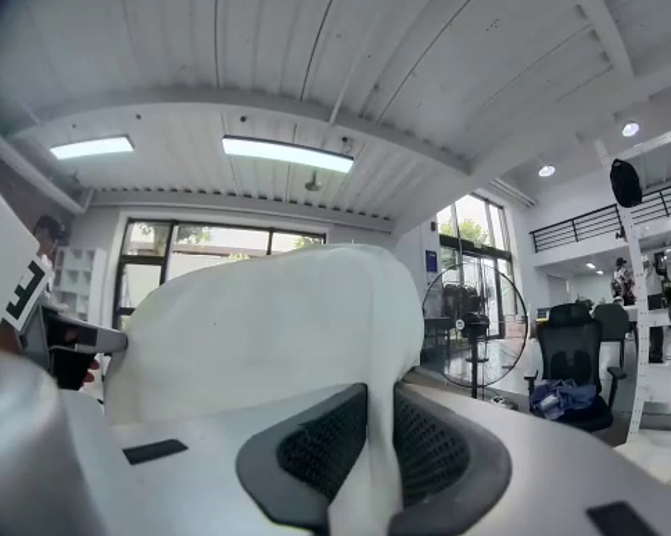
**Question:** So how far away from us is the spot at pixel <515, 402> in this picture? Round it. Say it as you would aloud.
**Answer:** one hundred thirty-seven centimetres

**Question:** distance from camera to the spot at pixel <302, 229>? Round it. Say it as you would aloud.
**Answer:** three hundred ninety-one centimetres

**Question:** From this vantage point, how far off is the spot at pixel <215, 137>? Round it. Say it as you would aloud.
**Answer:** two hundred ten centimetres

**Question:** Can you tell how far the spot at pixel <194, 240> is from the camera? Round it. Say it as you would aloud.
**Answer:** three hundred forty-six centimetres

